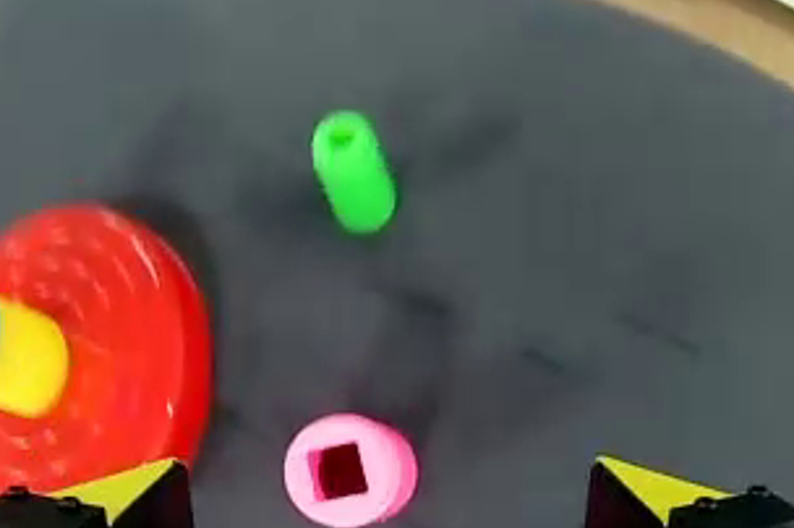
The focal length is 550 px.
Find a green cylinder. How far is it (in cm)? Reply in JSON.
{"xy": [361, 189], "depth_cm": 22.0}
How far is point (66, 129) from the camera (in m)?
0.298
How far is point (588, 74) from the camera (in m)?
0.264
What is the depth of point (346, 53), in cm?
28.7
